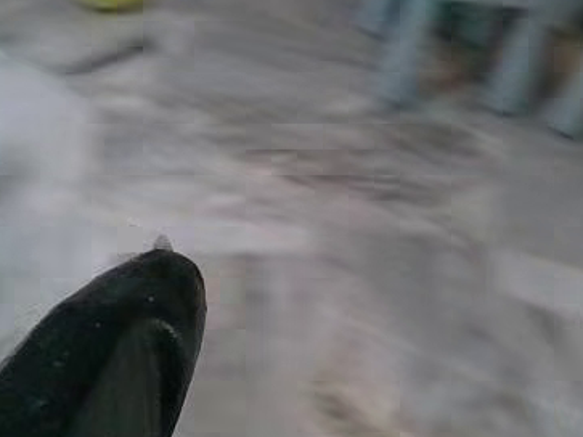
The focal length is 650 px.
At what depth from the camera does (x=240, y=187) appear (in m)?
1.13

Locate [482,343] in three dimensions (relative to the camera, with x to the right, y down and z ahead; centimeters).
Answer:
(28.9, 18.9, 96.8)

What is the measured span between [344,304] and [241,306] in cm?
15.4

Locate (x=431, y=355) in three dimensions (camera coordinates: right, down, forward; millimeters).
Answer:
(205, 202, 944)

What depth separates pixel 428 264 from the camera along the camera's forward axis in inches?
41.79

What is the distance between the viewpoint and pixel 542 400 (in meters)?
0.92

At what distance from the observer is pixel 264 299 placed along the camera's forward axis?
978mm

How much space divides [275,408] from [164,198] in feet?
1.32

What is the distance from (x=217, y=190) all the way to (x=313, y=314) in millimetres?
284

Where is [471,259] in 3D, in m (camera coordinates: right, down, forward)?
(0.302, 0.069, 1.079)

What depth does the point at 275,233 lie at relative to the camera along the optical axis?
1.06m

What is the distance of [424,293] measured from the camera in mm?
1019

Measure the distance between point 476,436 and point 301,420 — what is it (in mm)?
243

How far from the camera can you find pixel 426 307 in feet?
3.28

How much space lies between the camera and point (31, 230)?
101.8 centimetres

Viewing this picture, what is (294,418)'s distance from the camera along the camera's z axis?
86.9 centimetres

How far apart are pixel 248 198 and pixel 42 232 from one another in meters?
0.32
